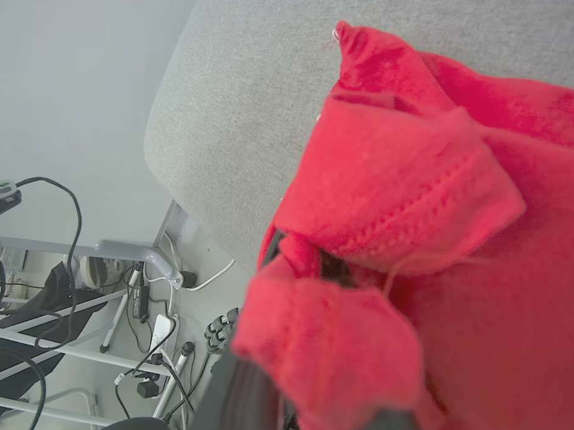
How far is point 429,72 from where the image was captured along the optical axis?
140mm

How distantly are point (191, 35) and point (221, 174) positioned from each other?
27.1 cm

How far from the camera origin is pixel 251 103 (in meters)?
0.297

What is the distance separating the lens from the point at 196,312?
910 millimetres

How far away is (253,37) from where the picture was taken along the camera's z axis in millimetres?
319

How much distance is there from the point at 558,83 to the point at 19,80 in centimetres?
80.2

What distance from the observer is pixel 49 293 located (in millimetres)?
1062

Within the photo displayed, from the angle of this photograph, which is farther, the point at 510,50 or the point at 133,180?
the point at 133,180

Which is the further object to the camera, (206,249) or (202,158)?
(206,249)

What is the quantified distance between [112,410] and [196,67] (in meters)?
1.395

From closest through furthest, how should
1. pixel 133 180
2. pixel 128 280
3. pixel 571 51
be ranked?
1. pixel 571 51
2. pixel 133 180
3. pixel 128 280

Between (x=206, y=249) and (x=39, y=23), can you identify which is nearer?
(x=39, y=23)

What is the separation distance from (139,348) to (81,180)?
647 millimetres

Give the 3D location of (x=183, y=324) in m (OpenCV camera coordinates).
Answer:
(-0.321, 0.340, 0.943)

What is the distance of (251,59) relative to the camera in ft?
1.026

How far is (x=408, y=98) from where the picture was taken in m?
0.139

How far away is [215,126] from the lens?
1.118 feet

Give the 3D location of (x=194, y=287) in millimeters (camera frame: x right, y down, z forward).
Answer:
(-287, 224, 939)

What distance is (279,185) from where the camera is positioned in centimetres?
25.6

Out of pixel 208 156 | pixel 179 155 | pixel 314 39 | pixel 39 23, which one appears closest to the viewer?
pixel 314 39

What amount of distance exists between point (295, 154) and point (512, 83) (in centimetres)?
15.2

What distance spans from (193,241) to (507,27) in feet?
3.191

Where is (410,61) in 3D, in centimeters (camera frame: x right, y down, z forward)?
(6.2, -7.8, 14.6)
